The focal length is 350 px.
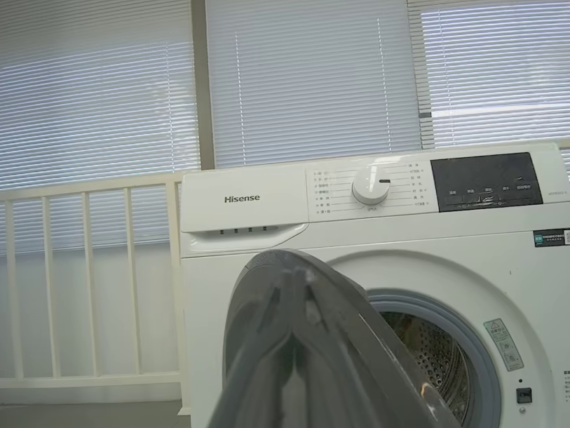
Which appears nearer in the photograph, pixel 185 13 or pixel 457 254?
pixel 457 254

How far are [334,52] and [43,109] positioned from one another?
3.554 ft

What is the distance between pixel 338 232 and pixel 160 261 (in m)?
0.86

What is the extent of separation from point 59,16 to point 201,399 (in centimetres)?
147.4

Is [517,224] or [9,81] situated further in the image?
[9,81]

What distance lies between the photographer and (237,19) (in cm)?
124.7

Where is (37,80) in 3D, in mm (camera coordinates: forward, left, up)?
(1292, 917, 495)

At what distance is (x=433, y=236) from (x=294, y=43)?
39.60 inches

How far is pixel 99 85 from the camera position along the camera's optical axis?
1.27 metres

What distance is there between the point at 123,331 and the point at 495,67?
1596mm

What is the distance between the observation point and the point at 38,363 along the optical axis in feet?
4.03

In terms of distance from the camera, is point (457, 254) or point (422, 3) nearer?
point (457, 254)

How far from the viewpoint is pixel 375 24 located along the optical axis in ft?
3.97

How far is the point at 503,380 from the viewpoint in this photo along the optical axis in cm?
46.5

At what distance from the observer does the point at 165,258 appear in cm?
117.4

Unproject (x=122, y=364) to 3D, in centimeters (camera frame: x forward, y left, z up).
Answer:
(120.2, 56.0, -51.8)

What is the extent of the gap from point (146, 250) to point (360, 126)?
0.84m

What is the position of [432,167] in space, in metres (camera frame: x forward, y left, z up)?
(0.493, -0.213, 0.068)

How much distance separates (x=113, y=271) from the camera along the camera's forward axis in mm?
1194

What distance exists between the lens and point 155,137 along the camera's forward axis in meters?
1.25

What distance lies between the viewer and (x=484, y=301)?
473 millimetres
